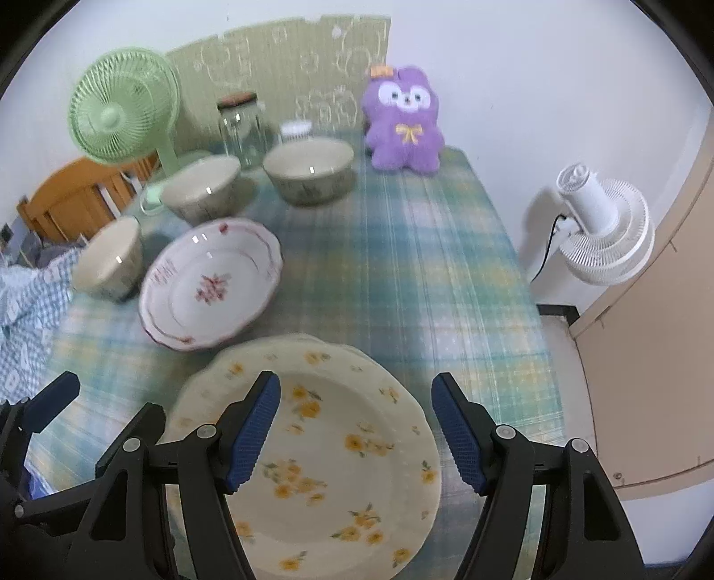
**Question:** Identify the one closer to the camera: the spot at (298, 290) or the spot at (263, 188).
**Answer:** The spot at (298, 290)

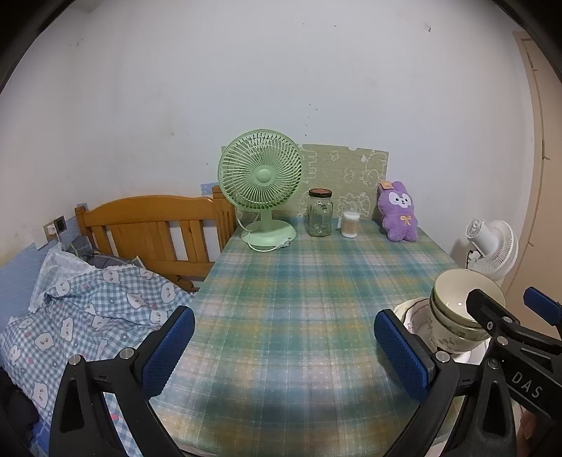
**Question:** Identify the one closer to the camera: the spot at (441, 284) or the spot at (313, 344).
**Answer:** The spot at (441, 284)

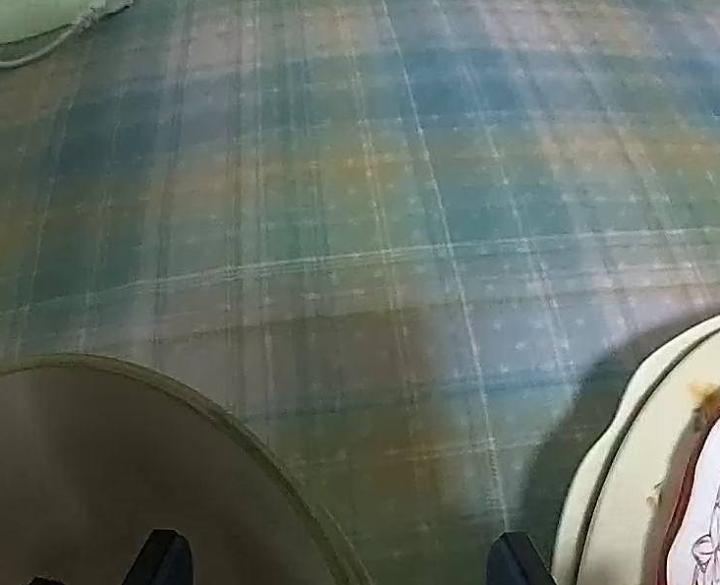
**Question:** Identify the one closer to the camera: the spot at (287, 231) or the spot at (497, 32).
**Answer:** The spot at (287, 231)

